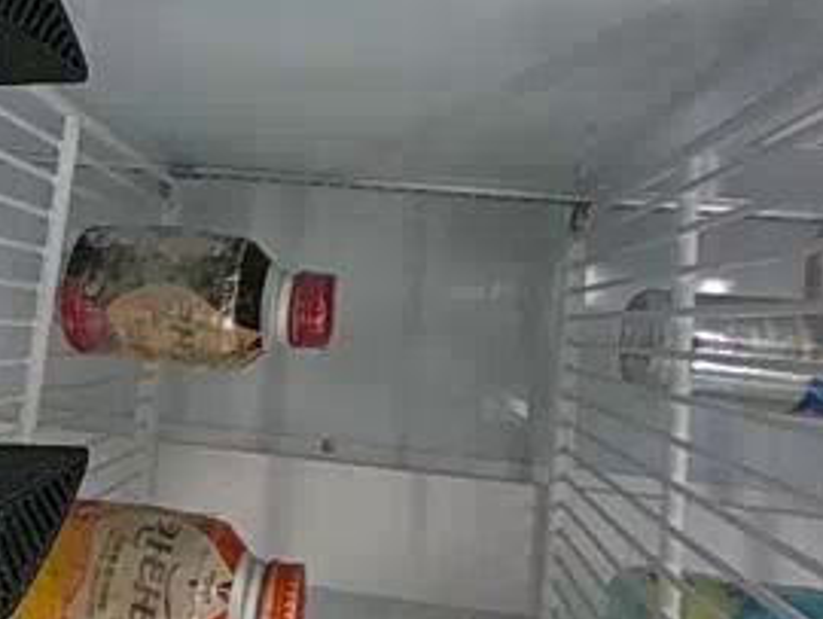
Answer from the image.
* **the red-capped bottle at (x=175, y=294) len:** 127 mm
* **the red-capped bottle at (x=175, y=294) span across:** 62 mm
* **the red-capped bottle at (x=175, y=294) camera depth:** 304 mm
